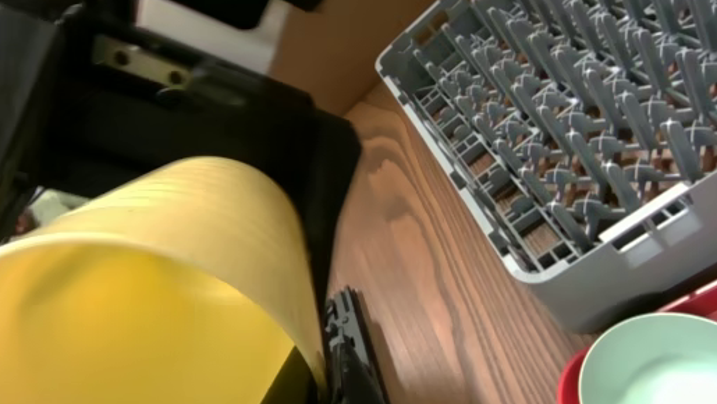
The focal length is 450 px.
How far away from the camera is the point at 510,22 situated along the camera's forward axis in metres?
0.622

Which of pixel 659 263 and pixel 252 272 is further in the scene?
pixel 659 263

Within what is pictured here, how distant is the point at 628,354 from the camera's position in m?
0.365

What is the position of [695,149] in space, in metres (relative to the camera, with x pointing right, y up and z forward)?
(0.302, 0.047, 0.427)

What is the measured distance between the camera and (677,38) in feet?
1.630

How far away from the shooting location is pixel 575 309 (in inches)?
15.43

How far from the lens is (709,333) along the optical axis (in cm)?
33.2

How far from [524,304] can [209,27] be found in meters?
0.415

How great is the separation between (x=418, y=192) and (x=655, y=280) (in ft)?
1.060

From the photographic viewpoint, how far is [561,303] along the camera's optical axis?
0.386 meters

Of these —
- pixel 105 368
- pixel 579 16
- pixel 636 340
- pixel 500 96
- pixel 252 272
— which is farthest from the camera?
pixel 500 96

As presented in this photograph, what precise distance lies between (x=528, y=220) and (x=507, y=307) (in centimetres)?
9.7

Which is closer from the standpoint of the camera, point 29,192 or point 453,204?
point 29,192

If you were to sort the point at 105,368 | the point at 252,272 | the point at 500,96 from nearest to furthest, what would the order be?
the point at 252,272, the point at 105,368, the point at 500,96

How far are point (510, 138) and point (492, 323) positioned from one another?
0.226 meters

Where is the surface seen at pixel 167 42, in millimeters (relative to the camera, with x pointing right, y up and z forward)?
(-70, 59, 161)

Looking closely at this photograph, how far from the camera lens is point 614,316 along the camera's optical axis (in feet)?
1.314

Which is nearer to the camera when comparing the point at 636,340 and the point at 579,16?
the point at 636,340

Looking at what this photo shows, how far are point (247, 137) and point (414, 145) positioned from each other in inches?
22.29

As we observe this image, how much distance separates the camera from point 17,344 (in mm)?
94

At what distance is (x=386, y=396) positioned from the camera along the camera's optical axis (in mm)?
517

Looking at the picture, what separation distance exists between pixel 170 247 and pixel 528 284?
0.355 m

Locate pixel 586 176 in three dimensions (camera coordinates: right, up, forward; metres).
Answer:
(0.238, 0.027, 0.490)
